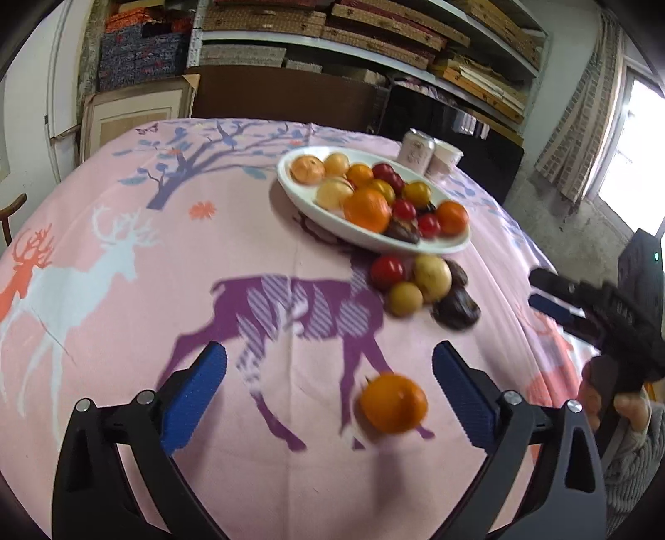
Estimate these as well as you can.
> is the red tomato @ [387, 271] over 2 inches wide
No.
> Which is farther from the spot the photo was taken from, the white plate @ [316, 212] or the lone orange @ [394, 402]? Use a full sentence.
Of the white plate @ [316, 212] and the lone orange @ [394, 402], the one farther from the camera is the white plate.
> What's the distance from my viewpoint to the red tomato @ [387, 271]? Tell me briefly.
The depth of the red tomato @ [387, 271] is 8.2 inches.
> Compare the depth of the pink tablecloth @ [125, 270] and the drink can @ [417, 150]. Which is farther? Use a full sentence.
In this photo, of the pink tablecloth @ [125, 270] and the drink can @ [417, 150], the more distant one is the drink can.
